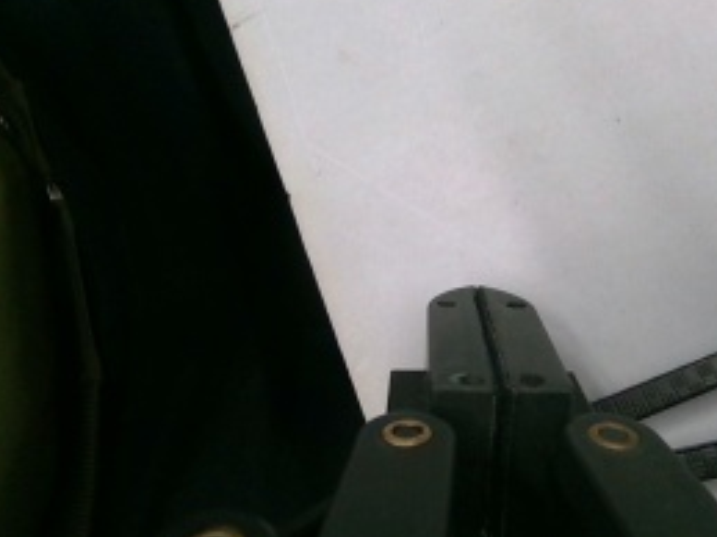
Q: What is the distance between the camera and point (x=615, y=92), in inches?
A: 5
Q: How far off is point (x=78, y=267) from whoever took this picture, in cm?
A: 20
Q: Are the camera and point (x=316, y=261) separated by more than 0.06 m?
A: Yep.
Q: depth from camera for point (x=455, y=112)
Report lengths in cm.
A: 13
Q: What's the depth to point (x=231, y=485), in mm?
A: 199
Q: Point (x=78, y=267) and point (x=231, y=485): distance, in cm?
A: 9
